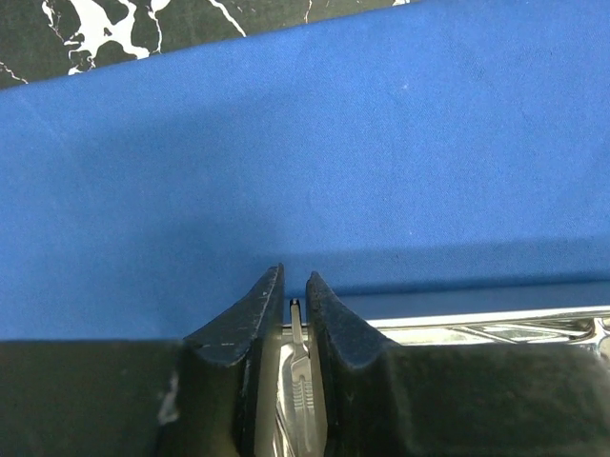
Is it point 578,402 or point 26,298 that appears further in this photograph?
point 26,298

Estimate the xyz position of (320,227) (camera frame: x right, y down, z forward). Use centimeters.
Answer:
(1.1, -0.2, 18.0)

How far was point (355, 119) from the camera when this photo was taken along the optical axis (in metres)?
0.17

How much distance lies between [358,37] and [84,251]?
0.16 metres

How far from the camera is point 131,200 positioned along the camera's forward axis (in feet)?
0.58

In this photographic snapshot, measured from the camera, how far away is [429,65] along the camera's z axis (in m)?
0.17

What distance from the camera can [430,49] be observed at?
0.538 feet

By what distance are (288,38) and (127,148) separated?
0.289 ft

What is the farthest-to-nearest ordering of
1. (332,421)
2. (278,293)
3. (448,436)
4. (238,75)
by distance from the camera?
(238,75) → (278,293) → (332,421) → (448,436)

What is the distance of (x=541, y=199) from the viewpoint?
178 mm

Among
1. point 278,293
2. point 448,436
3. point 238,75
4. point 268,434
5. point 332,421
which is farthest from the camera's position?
point 238,75

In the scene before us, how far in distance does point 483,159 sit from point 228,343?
0.497 feet

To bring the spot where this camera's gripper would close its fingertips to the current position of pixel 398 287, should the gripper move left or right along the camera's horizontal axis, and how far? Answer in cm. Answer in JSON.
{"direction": "right", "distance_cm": 5.2}

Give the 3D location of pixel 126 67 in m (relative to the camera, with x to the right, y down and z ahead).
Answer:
(-0.076, -0.073, 0.165)

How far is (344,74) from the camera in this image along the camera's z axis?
166mm

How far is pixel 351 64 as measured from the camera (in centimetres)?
16.5

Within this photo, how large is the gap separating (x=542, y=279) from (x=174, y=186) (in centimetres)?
18.8

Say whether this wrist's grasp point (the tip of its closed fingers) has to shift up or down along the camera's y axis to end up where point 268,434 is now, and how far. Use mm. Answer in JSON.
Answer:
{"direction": "down", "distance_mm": 28}

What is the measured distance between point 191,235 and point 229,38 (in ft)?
0.30

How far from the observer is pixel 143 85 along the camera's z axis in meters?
0.17

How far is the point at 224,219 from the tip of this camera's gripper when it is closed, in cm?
5.1

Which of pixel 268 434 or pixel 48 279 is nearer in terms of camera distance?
pixel 268 434

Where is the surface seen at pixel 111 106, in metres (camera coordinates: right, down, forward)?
(-0.085, -0.057, 0.168)

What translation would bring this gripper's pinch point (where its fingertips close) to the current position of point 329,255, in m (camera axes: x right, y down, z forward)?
(0.017, -0.007, 0.034)

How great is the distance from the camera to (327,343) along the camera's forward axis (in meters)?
0.08

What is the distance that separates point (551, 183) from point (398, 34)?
101mm

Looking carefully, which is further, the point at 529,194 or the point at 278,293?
the point at 529,194
